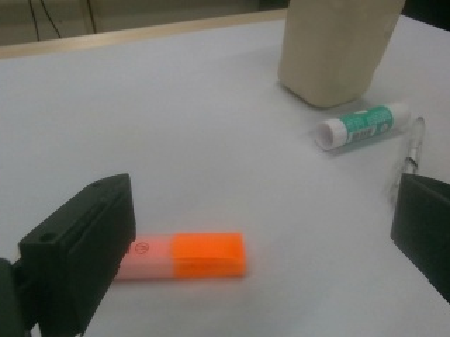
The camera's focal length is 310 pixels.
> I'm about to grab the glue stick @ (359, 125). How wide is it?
approximately 1.0 inches
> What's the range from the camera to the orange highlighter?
approximately 6.7 inches
